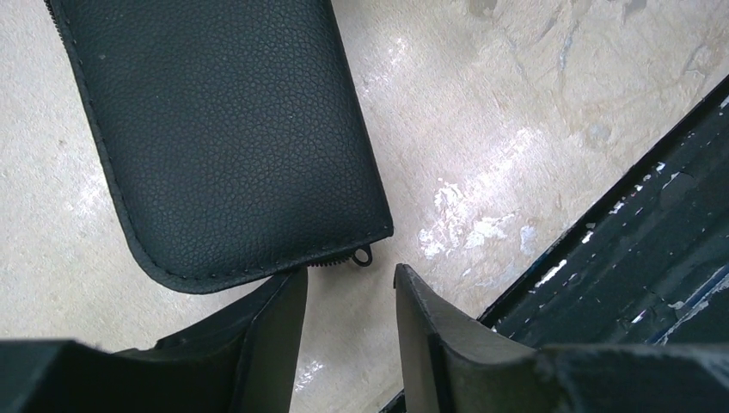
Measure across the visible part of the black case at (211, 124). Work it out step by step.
Real size ≈ 9.2 cm
Opposite edges: (99, 156), (353, 84)
Apparent size = √((353 − 99)² + (156 − 84)²) = 264 px
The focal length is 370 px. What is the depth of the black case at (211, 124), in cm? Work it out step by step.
Distance from the camera = focal length × real size ÷ apparent size = 370 × 9.2 ÷ 264 = 12.9 cm
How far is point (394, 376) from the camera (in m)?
0.174
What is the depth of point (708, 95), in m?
0.170
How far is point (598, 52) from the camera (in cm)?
16.5
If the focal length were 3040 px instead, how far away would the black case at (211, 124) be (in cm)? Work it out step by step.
Distance from the camera = focal length × real size ÷ apparent size = 3040 × 9.2 ÷ 264 = 105.9 cm
